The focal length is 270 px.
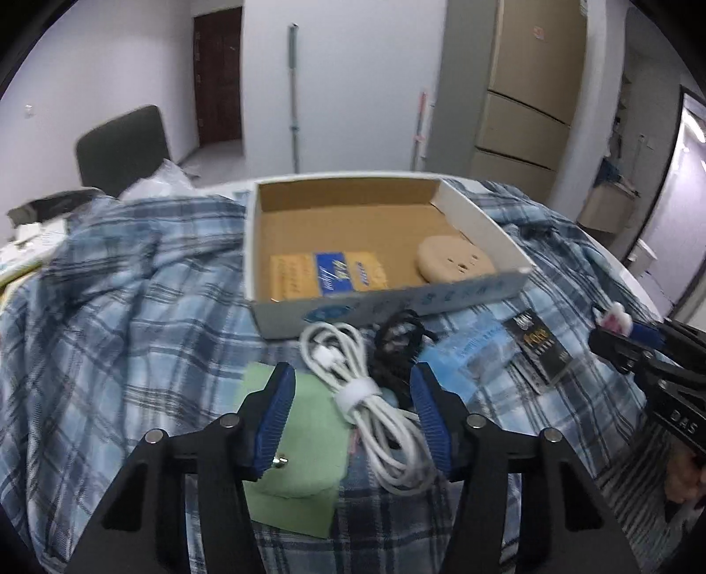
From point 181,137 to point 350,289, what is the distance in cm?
376.1

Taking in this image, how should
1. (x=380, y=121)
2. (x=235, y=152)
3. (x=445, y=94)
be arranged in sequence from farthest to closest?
1. (x=235, y=152)
2. (x=380, y=121)
3. (x=445, y=94)

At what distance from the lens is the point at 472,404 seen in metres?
0.161

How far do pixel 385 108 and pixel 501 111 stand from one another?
0.600 m

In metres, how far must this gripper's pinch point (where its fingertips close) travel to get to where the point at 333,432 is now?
0.042

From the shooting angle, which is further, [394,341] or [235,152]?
[235,152]

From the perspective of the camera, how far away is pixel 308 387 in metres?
0.154

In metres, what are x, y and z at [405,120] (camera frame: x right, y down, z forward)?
(0.274, -0.916, 1.166)

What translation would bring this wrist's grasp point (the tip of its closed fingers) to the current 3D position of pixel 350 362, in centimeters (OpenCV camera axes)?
(-0.1, 0.2, 2.2)

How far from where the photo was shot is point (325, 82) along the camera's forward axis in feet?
3.191

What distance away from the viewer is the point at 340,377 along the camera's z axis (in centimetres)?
15.3

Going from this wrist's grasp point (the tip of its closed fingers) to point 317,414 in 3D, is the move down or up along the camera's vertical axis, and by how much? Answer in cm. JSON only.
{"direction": "down", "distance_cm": 3.1}

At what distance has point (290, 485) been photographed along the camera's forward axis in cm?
11.5

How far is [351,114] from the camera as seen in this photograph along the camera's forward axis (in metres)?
1.110

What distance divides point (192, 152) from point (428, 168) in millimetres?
3381

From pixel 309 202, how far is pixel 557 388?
1.051 ft

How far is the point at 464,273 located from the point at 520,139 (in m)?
1.044

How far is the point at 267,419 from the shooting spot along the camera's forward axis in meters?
0.075

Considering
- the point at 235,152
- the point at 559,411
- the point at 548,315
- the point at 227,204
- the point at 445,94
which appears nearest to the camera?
the point at 559,411

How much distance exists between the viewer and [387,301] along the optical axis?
18.2 cm

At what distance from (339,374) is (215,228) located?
206 millimetres

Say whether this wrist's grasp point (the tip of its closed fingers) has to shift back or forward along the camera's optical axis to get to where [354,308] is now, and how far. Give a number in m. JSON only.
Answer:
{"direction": "forward", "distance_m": 0.049}

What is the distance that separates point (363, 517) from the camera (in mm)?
108

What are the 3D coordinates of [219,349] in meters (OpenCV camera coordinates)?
(-0.096, 0.036, 0.177)

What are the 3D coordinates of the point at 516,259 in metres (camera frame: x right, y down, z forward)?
(0.160, -0.038, 0.229)

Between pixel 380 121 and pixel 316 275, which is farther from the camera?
pixel 380 121

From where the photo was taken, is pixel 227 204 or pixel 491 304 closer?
pixel 491 304
